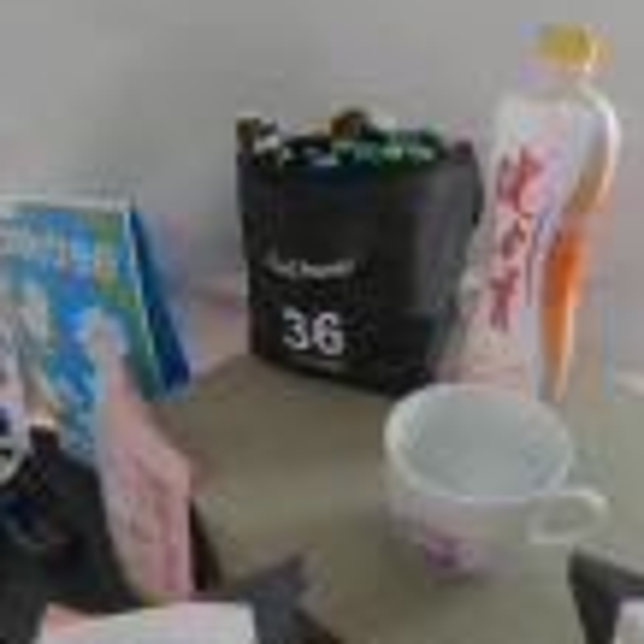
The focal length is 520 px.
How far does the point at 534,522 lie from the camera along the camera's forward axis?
182 millimetres

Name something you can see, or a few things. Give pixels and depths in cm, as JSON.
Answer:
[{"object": "blue-and-white box", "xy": [73, 298], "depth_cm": 36.6}, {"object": "pink carton", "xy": [144, 493], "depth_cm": 30.1}, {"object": "black marker case", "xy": [351, 268], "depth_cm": 29.6}, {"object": "tall drink bottle", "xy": [540, 215], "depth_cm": 23.6}]

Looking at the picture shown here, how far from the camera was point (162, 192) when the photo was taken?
1.340 feet

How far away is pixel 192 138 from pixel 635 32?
385 mm

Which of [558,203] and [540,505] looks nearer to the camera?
[540,505]

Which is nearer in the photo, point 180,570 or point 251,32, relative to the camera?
point 180,570

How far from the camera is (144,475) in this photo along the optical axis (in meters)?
0.295

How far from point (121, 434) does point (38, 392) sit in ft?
0.906

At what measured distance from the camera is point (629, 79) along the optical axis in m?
0.351

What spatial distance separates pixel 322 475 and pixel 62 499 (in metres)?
0.339

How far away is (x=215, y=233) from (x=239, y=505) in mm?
241

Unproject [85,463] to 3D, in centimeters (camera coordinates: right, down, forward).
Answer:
(-26.2, 15.0, 50.2)

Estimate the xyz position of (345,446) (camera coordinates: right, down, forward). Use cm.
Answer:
(1.2, 7.3, 29.6)

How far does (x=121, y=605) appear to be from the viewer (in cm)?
35.9

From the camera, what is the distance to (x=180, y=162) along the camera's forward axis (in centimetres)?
39.7

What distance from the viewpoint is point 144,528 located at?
0.314 meters

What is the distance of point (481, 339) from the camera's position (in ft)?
0.939
